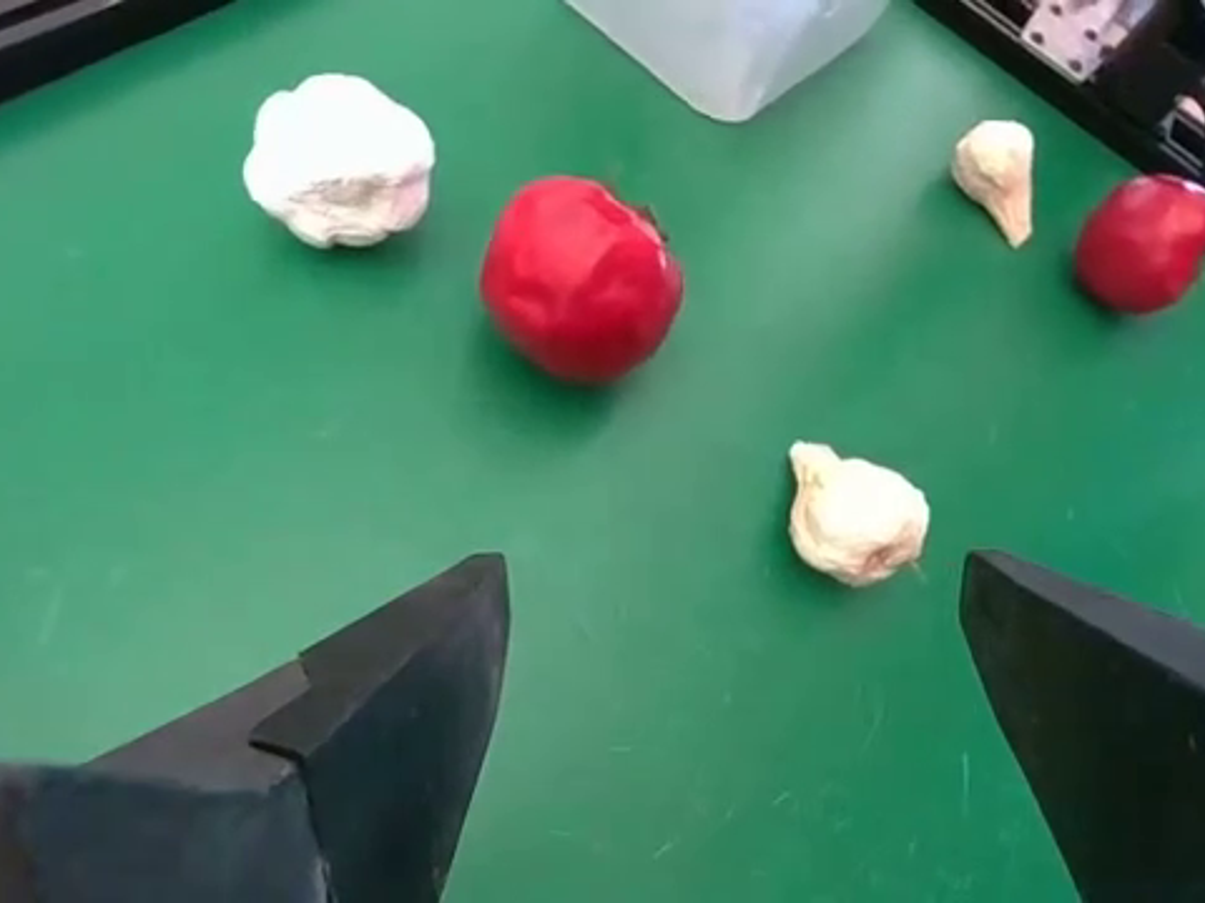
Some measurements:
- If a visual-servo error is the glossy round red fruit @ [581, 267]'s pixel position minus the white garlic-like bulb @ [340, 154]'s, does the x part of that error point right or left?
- Right
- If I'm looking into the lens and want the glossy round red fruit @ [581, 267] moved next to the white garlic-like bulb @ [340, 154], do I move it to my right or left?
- Right
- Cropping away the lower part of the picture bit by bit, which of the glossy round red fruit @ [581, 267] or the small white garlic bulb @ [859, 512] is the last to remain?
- The glossy round red fruit
